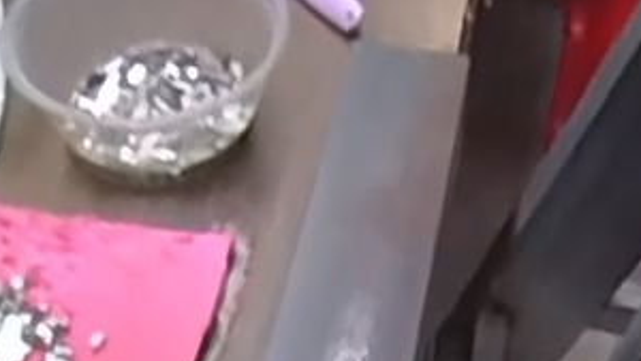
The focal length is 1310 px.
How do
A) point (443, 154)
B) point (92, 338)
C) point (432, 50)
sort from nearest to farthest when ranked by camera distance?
point (92, 338) < point (443, 154) < point (432, 50)

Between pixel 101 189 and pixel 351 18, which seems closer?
pixel 101 189

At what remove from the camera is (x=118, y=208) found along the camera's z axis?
0.499m

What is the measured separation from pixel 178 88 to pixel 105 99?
3.0cm

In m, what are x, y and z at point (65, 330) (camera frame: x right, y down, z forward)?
(-0.086, 0.050, 0.440)

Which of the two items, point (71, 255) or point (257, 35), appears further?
point (257, 35)

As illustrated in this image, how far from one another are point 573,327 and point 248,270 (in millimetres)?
753

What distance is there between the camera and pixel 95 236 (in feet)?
1.549

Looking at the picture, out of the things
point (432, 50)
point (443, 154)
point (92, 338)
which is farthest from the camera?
point (432, 50)

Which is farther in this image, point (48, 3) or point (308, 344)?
point (48, 3)

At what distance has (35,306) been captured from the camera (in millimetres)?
445

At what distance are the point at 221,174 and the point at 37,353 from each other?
0.374 ft

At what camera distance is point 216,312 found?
0.455 metres

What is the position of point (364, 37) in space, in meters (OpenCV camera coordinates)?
(0.019, -0.061, 0.561)

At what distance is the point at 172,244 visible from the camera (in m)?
0.469

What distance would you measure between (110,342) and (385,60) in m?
0.180

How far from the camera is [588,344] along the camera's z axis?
129.1 cm

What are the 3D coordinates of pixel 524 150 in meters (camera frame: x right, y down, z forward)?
(0.236, -0.035, 1.539)

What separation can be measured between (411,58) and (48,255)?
0.568ft

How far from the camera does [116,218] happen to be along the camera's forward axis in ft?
1.614

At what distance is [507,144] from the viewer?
153.3cm

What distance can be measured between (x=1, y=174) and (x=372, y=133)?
0.146m

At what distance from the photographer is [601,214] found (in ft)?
3.249
